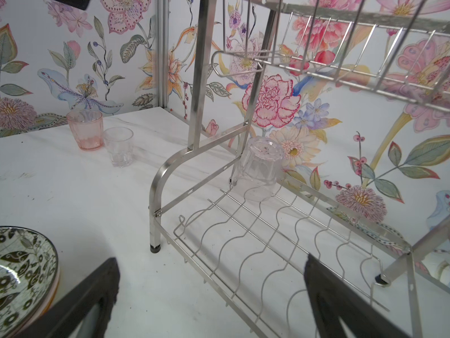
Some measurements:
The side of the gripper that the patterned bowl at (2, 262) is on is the left.
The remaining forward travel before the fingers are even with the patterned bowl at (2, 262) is 0.08 meters.
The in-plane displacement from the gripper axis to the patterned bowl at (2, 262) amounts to 0.22 meters to the left and 0.10 meters down.
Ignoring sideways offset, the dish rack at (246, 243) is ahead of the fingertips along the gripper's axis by 0.18 meters.
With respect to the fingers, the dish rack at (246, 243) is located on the right.
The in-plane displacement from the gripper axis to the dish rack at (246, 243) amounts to 0.07 meters to the right and 0.19 meters down.
